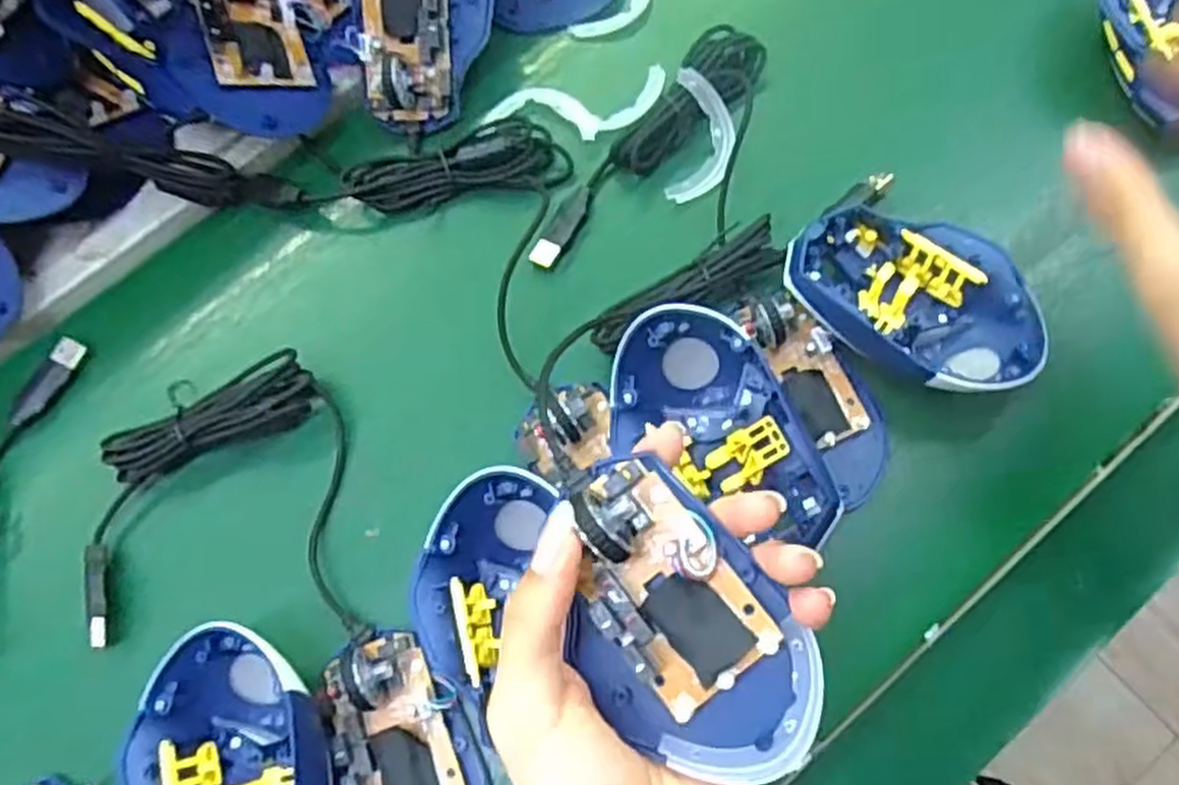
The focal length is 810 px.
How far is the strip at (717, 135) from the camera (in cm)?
41.2
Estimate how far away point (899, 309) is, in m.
0.360
